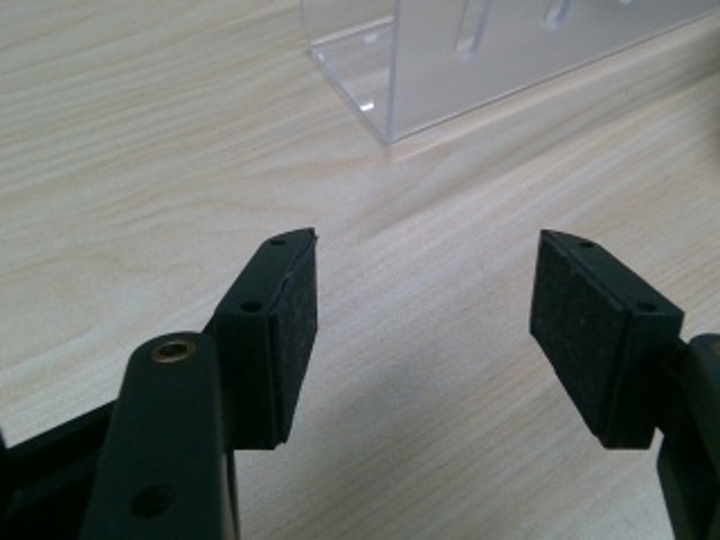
### Can you tell how far pixel column 147, row 41 is from the camera, in millimeters? Roughly is fine. Leave out the unit.
208

### Along the viewing direction, how far away is pixel column 680, row 399, in millimeters? Roughly is fine. Leave out the unit.
68

### How far does pixel column 50, row 300 lie from the point of view of this shot, in millimeters? Roughly is fine. Leave out the unit.
146

